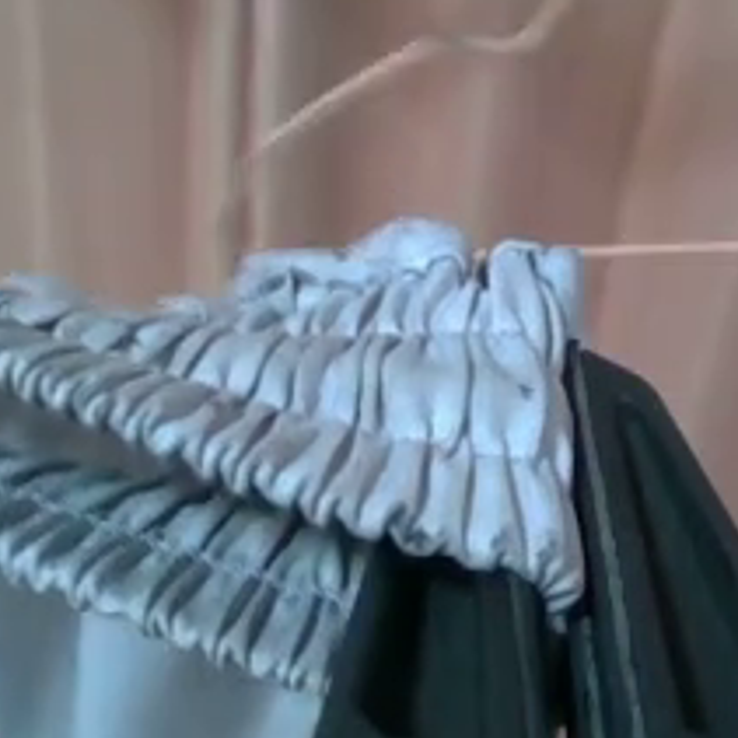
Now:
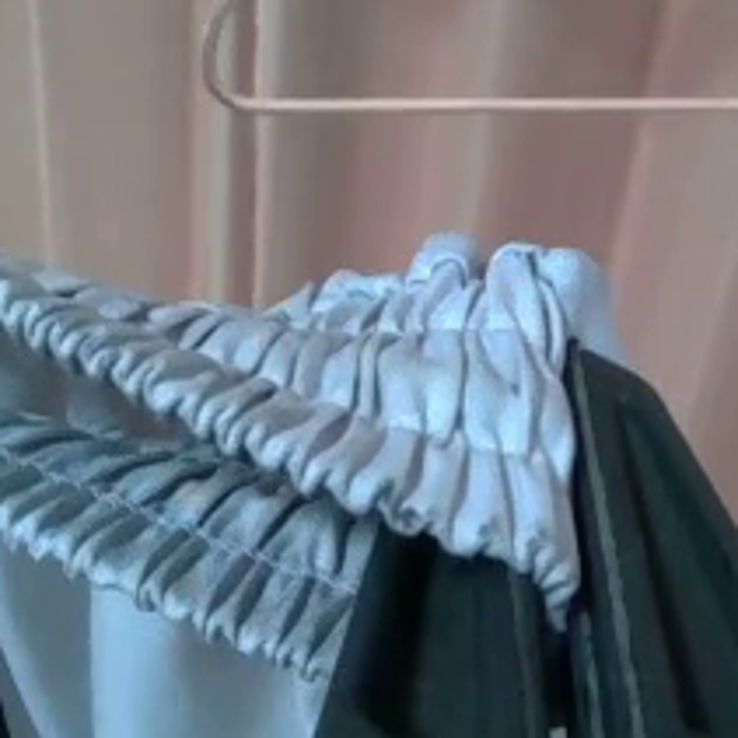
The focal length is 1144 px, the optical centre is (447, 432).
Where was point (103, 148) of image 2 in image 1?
[99, 222]
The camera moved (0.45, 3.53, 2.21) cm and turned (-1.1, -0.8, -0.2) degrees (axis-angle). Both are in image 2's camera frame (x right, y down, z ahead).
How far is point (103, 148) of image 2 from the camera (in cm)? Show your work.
Match in image 1: (99, 222)
Lens distortion: small
Without the rotation = (99, 222) rotated by (1.1, 0.8, 0.2) degrees = (116, 199)
Parallax in y = 199 - 148 = 51 px
Pixels from centre = 199 - 432 = -233 px
Depth = (focal length × move down - pixels from centre × move ahead) / parallax = (1144 × 3.53 - (-233) × 2.21) / 51 = (4038.32 - (-514.93)) / 51 = 4553.25 / 51 = 89.3 cm
